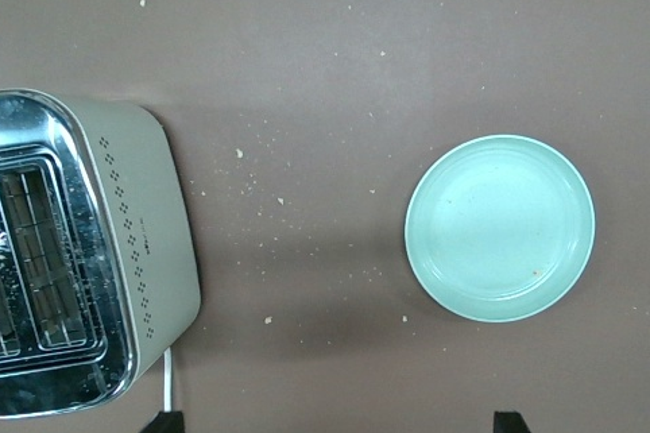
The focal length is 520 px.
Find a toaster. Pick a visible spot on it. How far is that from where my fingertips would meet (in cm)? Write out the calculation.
Where the fingertips would meet: pixel (341, 421), depth ≈ 16.4 cm
Toaster: pixel (68, 278), depth ≈ 41.8 cm
Ahead = object depth − fingertip depth = 41.8 − 16.4 = 25.4 cm
Right of the fingertips ≈ -23.6 cm
Down from the fingertips ≈ -1.9 cm
Straight-line distance = √(ahead² + right² + down²) = √(25.4² + (-23.6)² + (-1.9)²) = 34.7 cm
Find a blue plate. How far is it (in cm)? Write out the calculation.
Position in the image: (499, 219)
Opposite edges: (432, 296), (567, 160)
Apparent span = √((567 − 432)² + (296 − 160)²) = 192 px
True span ≈ 19.9 cm
Depth = focal length × true span ÷ apparent span = 520 × 19.9 ÷ 192 = 53.9 cm
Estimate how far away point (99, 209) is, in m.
0.379
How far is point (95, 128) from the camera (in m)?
0.396
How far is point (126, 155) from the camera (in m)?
0.433
